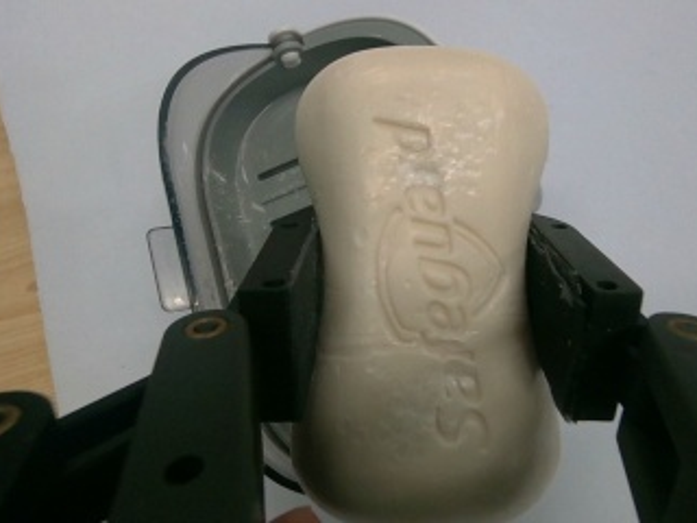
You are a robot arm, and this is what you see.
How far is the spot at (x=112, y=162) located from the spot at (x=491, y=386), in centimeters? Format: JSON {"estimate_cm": 16.8}
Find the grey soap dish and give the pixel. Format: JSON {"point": [238, 164]}
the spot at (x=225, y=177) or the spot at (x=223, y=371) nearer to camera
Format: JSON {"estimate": "spot at (x=223, y=371)"}
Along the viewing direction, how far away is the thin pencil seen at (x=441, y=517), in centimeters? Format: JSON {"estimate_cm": null}
